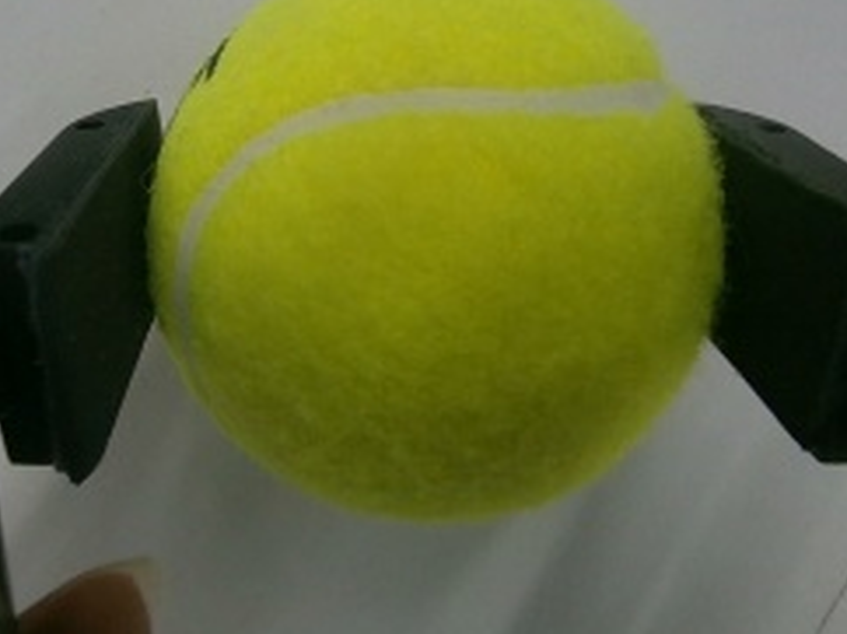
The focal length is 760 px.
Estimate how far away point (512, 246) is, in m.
0.07
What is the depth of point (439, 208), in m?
0.07
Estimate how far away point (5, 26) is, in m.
0.12
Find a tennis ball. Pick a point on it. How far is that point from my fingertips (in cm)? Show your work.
Where the fingertips would meet: pixel (404, 188), depth ~ 10.8 cm
Tennis ball: pixel (435, 211), depth ~ 7.1 cm
Ahead = object depth - fingertip depth = 7.1 - 10.8 = -3.7 cm
Right of the fingertips ~ 0.1 cm
Down from the fingertips ~ 0.4 cm
Distance = sqrt(ahead**2 + right**2 + down**2) = sqrt((-3.7)**2 + 0.1**2 + 0.4**2) = 3.7 cm
